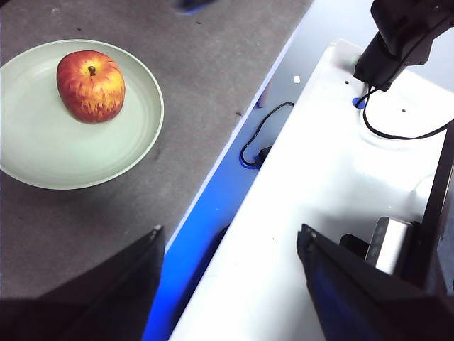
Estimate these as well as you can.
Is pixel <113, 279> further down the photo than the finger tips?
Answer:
yes
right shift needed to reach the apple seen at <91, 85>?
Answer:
no
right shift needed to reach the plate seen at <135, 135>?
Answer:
no
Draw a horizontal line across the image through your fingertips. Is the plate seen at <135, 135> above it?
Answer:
yes
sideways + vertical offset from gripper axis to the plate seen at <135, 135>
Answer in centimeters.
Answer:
11.6 centimeters to the left; 2.3 centimeters down
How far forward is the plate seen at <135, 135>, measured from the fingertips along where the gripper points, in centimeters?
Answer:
26.0 centimeters
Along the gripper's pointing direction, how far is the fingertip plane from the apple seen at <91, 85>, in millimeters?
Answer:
239 millimeters
